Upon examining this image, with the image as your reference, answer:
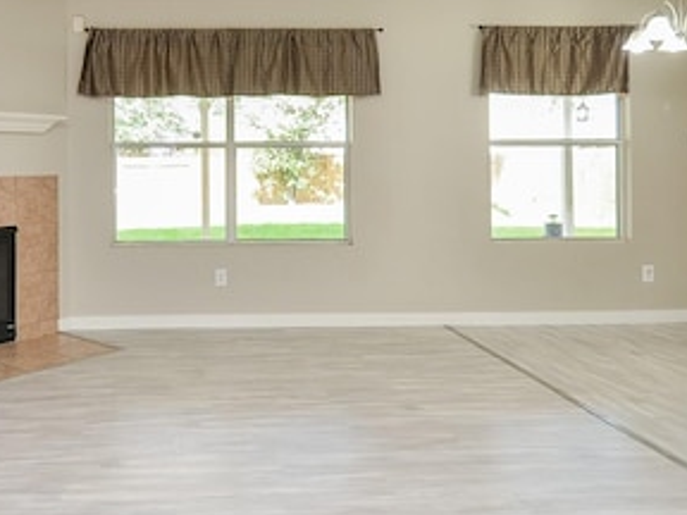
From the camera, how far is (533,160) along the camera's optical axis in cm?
549

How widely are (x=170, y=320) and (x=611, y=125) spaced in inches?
144

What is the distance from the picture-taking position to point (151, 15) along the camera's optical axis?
4599 millimetres

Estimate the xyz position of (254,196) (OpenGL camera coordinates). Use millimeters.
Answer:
(-695, 466, -5043)

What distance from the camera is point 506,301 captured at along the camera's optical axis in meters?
5.46

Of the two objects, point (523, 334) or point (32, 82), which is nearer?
point (32, 82)

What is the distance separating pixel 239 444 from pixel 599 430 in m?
1.64

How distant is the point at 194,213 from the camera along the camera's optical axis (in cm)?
495

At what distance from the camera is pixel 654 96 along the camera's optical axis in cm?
553

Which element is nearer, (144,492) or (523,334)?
(144,492)

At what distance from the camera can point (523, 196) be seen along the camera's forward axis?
550 cm

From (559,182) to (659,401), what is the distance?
2.09 metres

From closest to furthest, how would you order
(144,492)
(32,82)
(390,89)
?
(144,492) < (32,82) < (390,89)

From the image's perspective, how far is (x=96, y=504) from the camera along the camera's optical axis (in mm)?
2367

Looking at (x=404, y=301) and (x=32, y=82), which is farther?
(x=404, y=301)

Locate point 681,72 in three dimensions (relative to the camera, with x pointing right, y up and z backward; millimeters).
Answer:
(2441, 1422, -5552)

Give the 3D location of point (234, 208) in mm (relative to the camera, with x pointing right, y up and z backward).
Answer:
(-834, 372, -4998)

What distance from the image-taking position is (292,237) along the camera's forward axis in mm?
5097

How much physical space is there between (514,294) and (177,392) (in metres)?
2.87

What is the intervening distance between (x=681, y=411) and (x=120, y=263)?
342cm

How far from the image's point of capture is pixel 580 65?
5325 mm

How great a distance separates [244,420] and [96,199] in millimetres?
2272

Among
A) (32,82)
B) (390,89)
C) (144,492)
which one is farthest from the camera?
(390,89)
